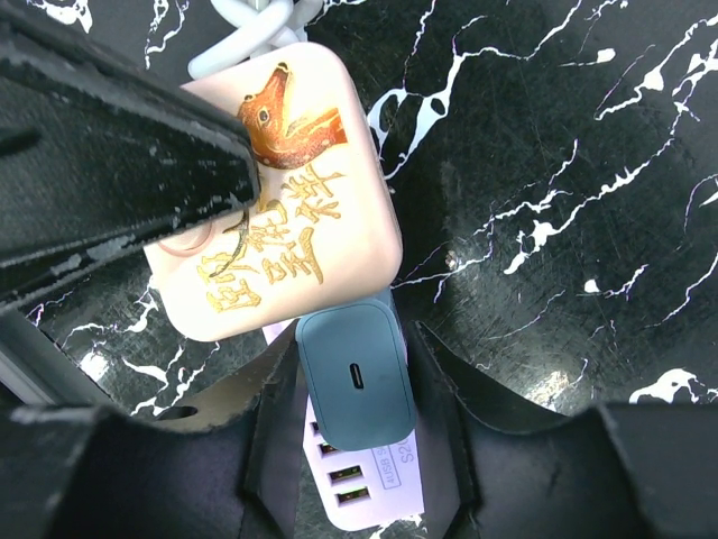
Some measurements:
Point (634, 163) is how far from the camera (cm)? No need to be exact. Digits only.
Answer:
17
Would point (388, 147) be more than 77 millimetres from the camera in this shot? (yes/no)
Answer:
Yes
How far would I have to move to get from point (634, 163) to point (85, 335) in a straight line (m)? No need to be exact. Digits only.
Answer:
0.25
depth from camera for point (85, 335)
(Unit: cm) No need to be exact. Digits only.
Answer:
20
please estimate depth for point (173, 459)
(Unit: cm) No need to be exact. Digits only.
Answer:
5
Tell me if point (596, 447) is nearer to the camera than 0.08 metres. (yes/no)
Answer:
Yes
